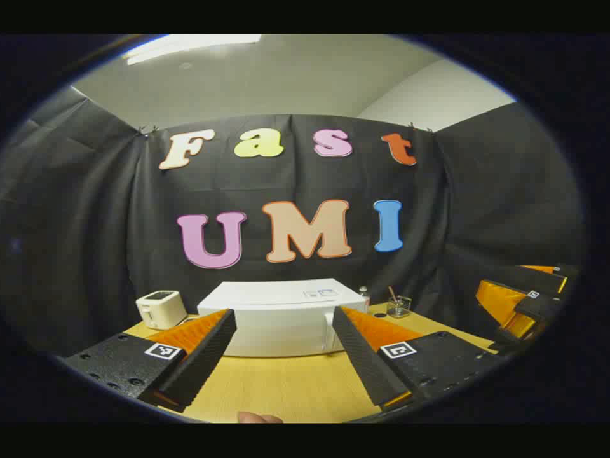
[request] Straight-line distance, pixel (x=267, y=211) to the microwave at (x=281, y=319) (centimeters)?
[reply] 49.6 centimeters.
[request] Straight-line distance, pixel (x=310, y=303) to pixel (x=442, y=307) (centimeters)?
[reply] 86.6 centimeters.
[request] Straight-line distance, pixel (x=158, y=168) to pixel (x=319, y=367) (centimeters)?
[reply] 110.2 centimeters.
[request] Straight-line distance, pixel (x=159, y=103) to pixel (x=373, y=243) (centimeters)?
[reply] 197.7 centimeters.
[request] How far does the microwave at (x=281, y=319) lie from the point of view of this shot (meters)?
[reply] 0.439 meters.
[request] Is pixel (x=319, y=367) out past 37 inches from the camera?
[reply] No.
